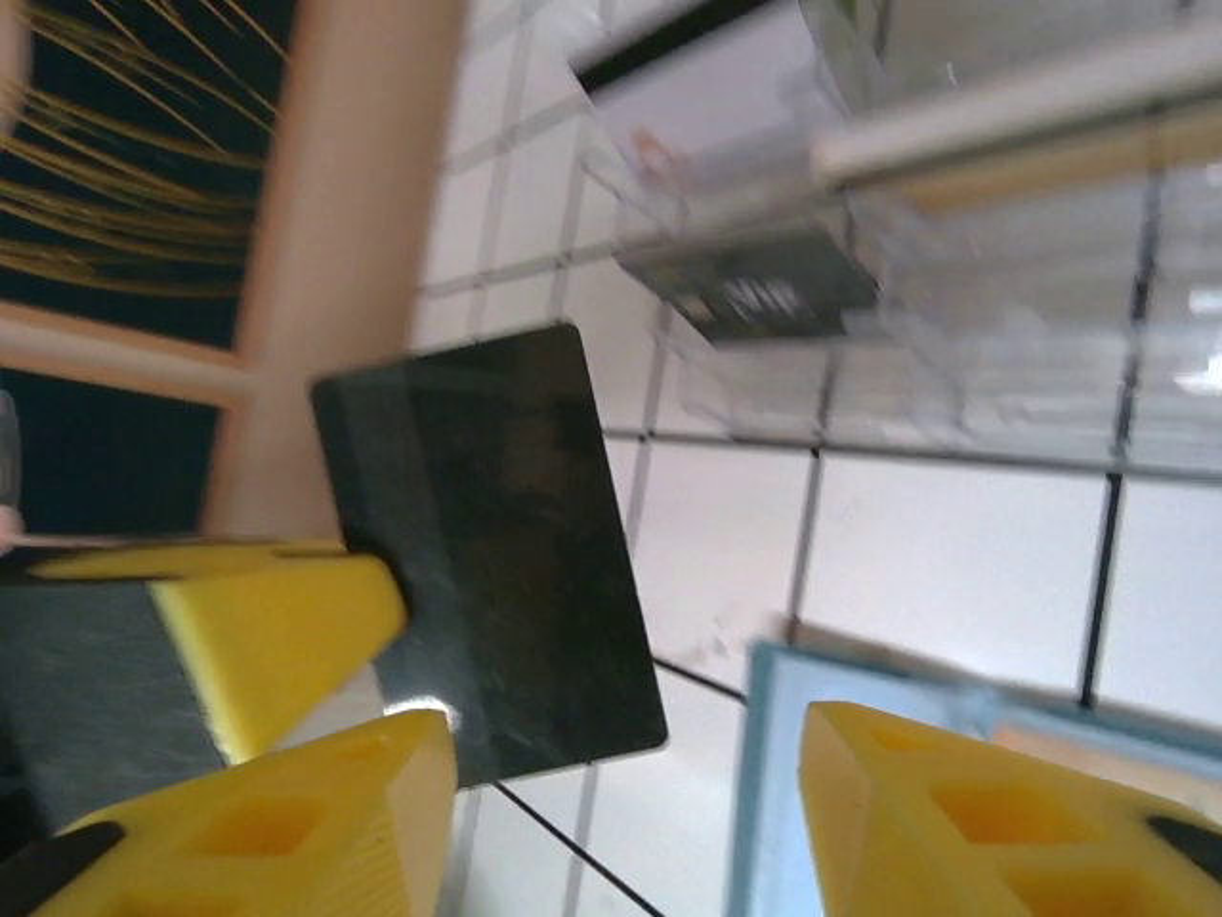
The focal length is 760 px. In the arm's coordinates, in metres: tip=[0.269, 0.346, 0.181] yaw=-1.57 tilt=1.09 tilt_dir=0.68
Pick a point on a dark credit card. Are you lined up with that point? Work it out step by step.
Dark credit card: pixel (487, 554)
Where the gripper would land, going straight down: (1126, 710)
Gap right in the picture ≈ -0.050 m
Gap up in the picture ≈ 0.032 m
Picture right, in the arm's axes = (cos(yaw), sin(yaw)) = (cos(-1.57), sin(-1.57)) = (0.001, -1.000)
Picture up, in the arm's axes = (-sin(yaw), cos(yaw)) = (1.000, 0.001)
Move = gap right * picture right + gap up * picture up = -0.050 * (0.001, -1.000) + 0.032 * (1.000, 0.001) = (0.032, 0.050) m
Goal = tip + move = (0.269, 0.346) + (0.032, 0.050) = (0.301, 0.396) m
Distance to move = sqrt(0.032^2 + 0.050^2) = 0.059 m
Lined up (within 0.02 m)? 0.059 >= 0.02, so no
